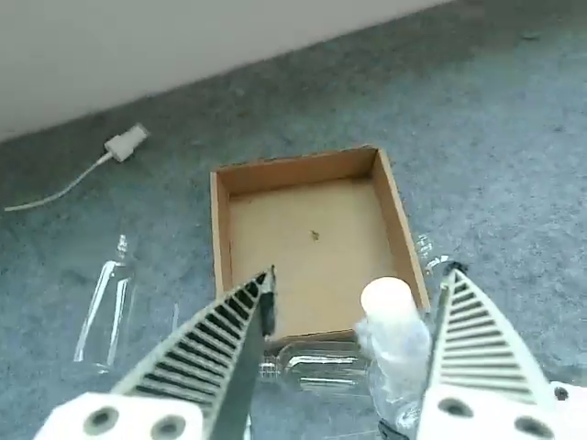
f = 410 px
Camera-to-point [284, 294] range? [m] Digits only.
0.346
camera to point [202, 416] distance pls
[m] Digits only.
0.075
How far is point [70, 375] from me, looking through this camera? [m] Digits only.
0.325
